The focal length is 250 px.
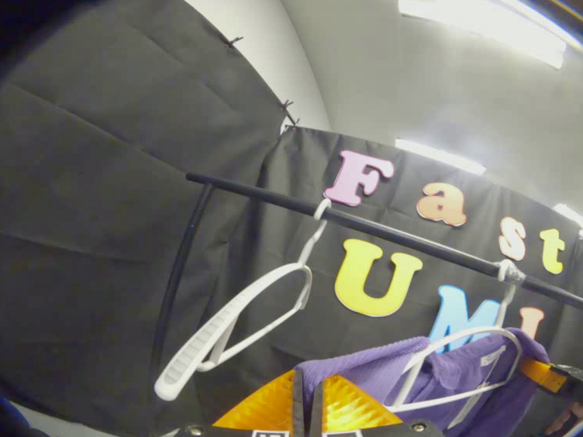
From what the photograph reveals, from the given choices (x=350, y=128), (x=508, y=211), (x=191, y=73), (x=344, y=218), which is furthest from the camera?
(x=350, y=128)

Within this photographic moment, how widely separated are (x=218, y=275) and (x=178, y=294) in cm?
19.4

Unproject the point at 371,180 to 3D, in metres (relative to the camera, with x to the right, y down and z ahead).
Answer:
(0.374, -0.207, 1.111)

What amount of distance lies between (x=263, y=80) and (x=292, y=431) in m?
1.373

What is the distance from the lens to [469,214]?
934mm

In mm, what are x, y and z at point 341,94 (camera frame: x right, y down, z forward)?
(515, -1527, 2326)

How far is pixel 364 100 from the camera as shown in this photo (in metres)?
2.287

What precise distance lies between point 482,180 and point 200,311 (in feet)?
5.013

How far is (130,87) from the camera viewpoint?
21.52 inches

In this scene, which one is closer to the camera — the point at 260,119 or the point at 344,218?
the point at 344,218

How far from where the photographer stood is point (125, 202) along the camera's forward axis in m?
0.654

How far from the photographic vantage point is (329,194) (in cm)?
112.4

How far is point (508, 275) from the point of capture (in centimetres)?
20.9

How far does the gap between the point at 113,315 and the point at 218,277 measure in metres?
0.473

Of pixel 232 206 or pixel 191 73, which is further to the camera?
pixel 232 206

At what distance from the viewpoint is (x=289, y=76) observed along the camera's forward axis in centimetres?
161.2

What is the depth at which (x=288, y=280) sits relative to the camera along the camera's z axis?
943 mm

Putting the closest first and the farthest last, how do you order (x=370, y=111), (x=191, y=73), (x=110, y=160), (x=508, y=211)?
(x=110, y=160)
(x=191, y=73)
(x=508, y=211)
(x=370, y=111)

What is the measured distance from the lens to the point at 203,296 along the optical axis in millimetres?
916

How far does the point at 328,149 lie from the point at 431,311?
99.9 cm

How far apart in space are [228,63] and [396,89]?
1756mm

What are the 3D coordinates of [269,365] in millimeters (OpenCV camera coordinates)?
(-87, 610, 762)

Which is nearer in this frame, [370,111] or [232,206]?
[232,206]
